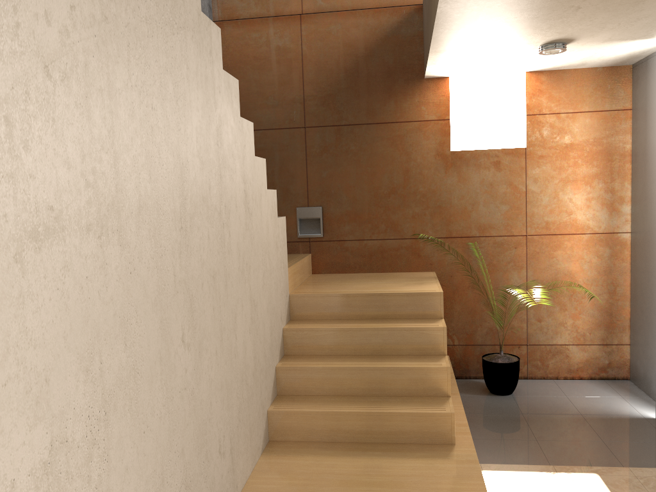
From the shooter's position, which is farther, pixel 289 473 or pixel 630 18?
pixel 630 18

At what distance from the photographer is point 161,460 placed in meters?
1.85

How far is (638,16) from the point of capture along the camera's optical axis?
3.17 metres

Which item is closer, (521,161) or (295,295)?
(295,295)

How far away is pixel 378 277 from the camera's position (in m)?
4.57

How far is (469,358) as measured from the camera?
189 inches

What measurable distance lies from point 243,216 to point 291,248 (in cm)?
207

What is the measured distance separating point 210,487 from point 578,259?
3536 millimetres

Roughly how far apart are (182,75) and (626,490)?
9.58 ft

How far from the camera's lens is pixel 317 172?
4.84m

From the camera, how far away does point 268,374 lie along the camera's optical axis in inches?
129

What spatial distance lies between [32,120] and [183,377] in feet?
3.61

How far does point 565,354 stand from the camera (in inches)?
185

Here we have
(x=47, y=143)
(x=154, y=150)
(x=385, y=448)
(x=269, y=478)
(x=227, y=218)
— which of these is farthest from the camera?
(x=385, y=448)

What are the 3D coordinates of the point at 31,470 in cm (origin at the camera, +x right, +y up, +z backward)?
(-63, -48, -121)

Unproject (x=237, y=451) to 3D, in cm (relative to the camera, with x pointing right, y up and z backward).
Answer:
(-42, -97, -267)

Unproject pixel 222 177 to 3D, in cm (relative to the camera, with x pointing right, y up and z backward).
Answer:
(-47, 31, -255)

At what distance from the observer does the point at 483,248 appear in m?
4.72

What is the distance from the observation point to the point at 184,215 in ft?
6.89

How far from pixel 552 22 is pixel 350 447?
265cm

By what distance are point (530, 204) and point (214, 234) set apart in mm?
3084

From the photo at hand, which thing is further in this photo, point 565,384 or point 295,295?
point 565,384

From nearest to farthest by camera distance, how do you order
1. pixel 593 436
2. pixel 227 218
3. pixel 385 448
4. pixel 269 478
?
pixel 227 218 → pixel 269 478 → pixel 385 448 → pixel 593 436
